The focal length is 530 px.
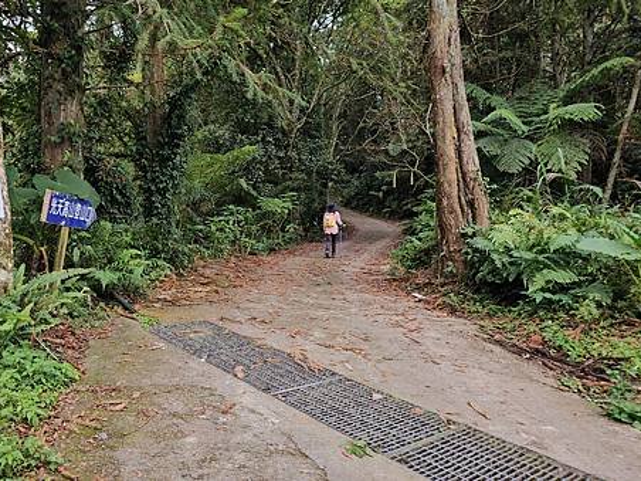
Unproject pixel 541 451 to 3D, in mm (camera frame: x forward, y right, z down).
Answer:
(3101, 1240, 1195)

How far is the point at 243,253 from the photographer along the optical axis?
453 inches

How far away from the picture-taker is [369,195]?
24089 millimetres

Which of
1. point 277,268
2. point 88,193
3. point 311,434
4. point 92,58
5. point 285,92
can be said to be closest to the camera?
point 311,434

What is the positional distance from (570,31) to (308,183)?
7.38 meters

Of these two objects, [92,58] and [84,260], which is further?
[92,58]

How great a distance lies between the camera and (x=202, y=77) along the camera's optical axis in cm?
699

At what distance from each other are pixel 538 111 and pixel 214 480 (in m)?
10.5

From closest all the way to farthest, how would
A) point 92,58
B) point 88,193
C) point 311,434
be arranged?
point 311,434
point 88,193
point 92,58

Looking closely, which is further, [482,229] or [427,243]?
[427,243]

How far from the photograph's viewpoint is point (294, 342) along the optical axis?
4839 millimetres

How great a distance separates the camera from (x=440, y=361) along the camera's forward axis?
15.1 ft

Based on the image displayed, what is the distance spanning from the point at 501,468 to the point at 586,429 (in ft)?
3.08

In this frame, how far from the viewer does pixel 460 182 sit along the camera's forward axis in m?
7.15

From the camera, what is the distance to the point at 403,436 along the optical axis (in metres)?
3.14

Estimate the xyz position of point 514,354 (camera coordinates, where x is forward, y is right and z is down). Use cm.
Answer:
(490, 173, 102)

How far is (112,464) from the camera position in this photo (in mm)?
2577

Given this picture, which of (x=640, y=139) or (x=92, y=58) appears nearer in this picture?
(x=92, y=58)

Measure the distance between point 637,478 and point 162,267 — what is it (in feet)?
19.3

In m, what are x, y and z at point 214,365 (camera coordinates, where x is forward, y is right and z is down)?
(4.07, -0.83, 0.97)

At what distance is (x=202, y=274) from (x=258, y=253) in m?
3.86

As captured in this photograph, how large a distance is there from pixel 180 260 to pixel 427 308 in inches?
149

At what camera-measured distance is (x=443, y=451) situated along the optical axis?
301 centimetres
